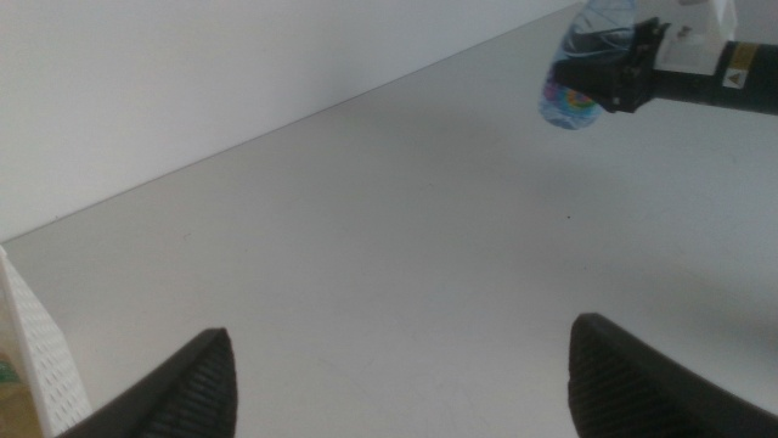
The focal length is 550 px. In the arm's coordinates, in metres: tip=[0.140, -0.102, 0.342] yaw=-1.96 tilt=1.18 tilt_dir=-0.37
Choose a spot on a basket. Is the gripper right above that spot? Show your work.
Basket: at (37, 354)
Where the gripper would land: below the picture
Offset right in the picture ≈ -0.262 m
Offset up in the picture ≈ 0.153 m
Picture right, in the arm's axes = (cos(yaw), sin(yaw)) = (cos(-1.96), sin(-1.96)) = (-0.379, -0.925)
Picture up, in the arm's axes = (-sin(yaw), cos(yaw)) = (0.925, -0.379)
Move = offset right × picture right + offset up × picture up = -0.262 × (-0.379, -0.925) + 0.153 × (0.925, -0.379) = (0.241, 0.184) m
Goal = tip + move = (0.140, -0.102) + (0.241, 0.184) = (0.381, 0.082) m
Length of the move = √(0.241² + 0.184²) = 0.303 m
Lined up (within 0.02 m)? 0.303 ≥ 0.02, so no
